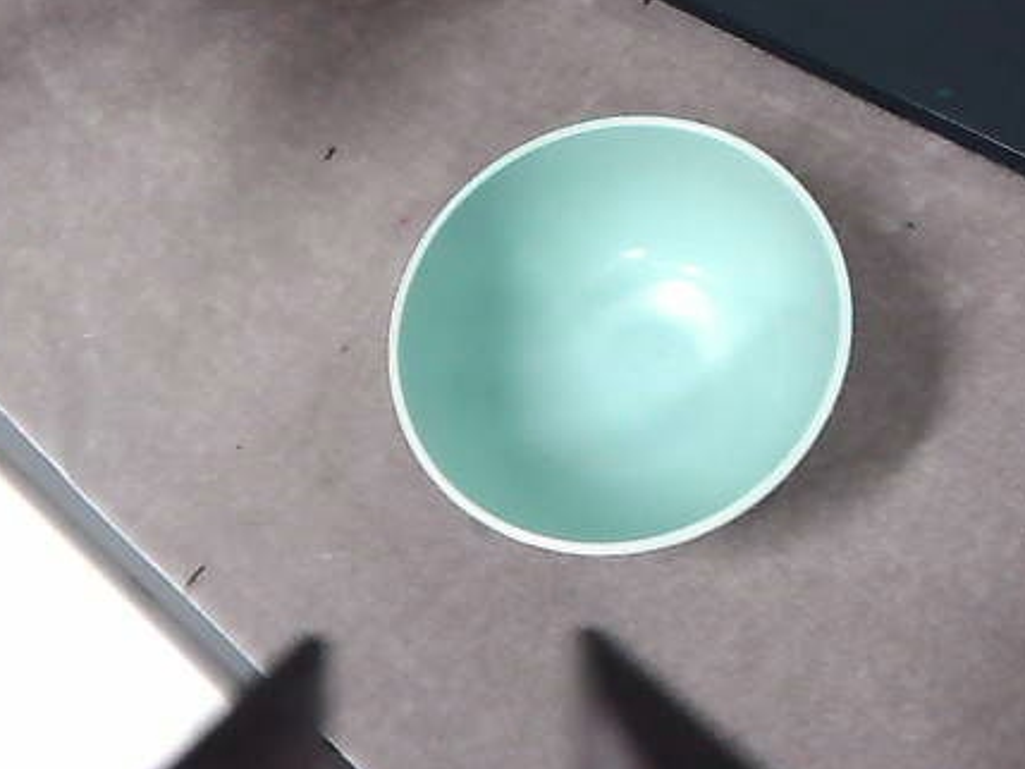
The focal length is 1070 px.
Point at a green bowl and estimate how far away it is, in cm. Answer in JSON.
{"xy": [622, 321], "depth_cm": 33.6}
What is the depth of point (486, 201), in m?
0.316
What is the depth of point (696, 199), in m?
0.311
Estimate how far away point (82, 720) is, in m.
0.360
